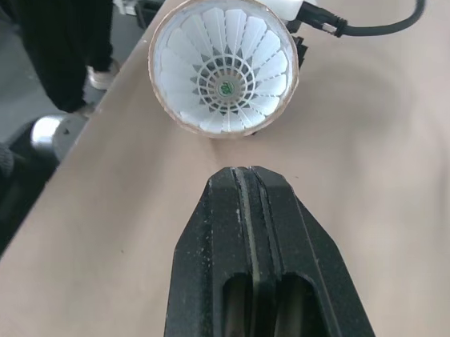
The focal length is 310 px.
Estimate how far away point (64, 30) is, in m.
0.84
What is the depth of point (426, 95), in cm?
30.4
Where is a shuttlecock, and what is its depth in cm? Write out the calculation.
Position in the image: (223, 58)
Endpoints: (150, 71), (297, 59)
Size in pixels = sqrt((297 - 150)**2 + (71 - 59)**2) = 147 px
Real size ~ 8.3 cm
Distance from the camera = focal length * real size / size in pixels = 310 * 8.3 / 147 = 17.5 cm
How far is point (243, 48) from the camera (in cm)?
18.8
